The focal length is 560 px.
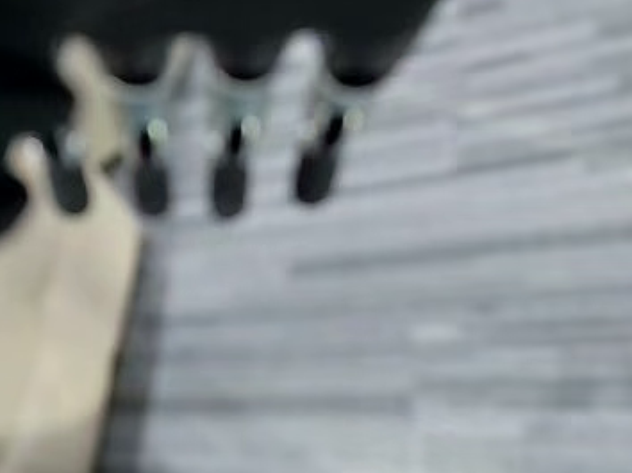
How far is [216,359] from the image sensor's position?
71.6 cm

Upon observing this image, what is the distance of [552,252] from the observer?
2.268 feet

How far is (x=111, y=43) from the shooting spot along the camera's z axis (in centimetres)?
9.2

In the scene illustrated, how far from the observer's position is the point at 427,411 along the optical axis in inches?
24.62

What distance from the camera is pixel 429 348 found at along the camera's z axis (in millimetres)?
662

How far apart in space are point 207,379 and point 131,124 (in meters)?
0.625

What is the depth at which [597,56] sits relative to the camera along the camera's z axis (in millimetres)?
810

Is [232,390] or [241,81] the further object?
[232,390]

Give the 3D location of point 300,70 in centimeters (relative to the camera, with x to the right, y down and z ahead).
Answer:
(-3.0, -26.7, 96.4)

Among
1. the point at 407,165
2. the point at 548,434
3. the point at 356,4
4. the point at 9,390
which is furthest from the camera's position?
the point at 407,165

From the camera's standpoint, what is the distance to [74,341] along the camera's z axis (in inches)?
23.98

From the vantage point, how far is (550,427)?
593 mm

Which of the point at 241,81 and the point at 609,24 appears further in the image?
the point at 609,24

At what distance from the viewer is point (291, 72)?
96.8 centimetres

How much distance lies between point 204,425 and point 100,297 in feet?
0.696

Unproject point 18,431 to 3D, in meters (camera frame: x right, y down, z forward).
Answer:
(-0.292, 0.191, 0.499)

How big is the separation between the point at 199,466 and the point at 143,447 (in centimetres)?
8.5

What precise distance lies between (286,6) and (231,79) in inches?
1.29

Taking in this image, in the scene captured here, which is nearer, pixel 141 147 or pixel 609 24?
pixel 141 147

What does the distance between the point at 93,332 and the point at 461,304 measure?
0.436 meters

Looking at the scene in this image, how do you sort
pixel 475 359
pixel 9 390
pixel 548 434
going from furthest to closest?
pixel 475 359 > pixel 548 434 > pixel 9 390

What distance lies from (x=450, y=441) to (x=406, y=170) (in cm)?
35.8

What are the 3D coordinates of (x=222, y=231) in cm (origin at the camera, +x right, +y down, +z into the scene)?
(-13.8, -0.9, 82.6)
